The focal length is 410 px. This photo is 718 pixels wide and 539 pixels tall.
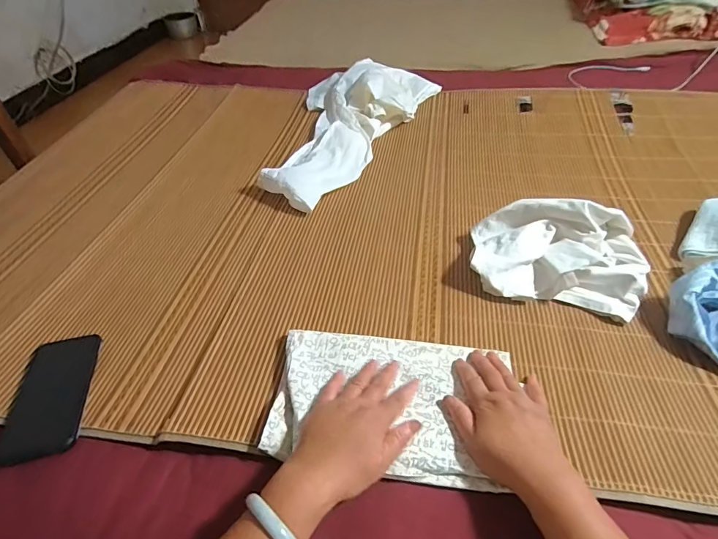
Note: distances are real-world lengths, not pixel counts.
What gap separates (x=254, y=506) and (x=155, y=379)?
245 mm

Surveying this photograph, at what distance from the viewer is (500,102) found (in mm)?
1061

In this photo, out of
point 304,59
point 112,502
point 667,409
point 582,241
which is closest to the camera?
point 112,502

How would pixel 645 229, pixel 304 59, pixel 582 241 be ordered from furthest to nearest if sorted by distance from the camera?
1. pixel 304 59
2. pixel 645 229
3. pixel 582 241

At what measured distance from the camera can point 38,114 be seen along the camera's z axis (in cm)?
212.3

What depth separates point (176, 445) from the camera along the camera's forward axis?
0.458 m

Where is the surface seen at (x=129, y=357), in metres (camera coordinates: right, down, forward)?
(-0.303, 0.115, 0.546)

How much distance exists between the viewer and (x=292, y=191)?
0.748m

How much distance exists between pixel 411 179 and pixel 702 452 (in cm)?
61.8

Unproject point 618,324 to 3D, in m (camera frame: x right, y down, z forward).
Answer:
(0.359, 0.076, 0.573)

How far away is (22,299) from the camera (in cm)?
62.3

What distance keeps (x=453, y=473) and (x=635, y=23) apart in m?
1.645

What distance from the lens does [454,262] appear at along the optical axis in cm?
66.6

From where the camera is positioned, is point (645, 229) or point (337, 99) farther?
point (337, 99)

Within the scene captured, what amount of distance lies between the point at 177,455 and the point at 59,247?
461mm

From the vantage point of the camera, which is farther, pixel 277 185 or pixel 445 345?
pixel 277 185

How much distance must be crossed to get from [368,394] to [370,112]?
0.748 metres

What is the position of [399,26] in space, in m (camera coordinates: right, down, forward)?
(0.161, -0.953, 1.630)

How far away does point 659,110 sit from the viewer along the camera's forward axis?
3.252 feet

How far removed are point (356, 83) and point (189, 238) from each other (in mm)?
621

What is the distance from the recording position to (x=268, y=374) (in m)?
0.528

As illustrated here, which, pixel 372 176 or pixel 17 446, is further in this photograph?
pixel 372 176

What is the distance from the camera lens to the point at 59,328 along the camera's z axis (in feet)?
1.907
